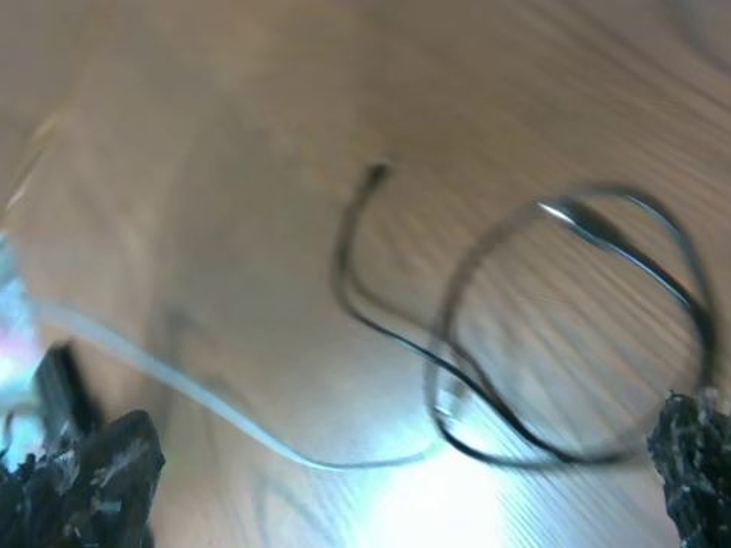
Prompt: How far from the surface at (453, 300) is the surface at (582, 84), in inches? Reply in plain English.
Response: Approximately 6.6 inches.

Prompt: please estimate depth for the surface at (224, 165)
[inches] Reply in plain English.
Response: Roughly 20.7 inches from the viewpoint.

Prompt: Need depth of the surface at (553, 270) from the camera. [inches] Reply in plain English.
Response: Roughly 12.0 inches.

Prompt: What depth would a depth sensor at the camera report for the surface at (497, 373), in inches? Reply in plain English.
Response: Looks like 12.5 inches.

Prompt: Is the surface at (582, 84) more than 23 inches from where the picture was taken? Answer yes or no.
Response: No.

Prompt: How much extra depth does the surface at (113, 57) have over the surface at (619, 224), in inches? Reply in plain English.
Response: Approximately 17.3 inches.

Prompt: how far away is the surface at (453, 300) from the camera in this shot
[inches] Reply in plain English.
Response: Somewhere near 13.6 inches.

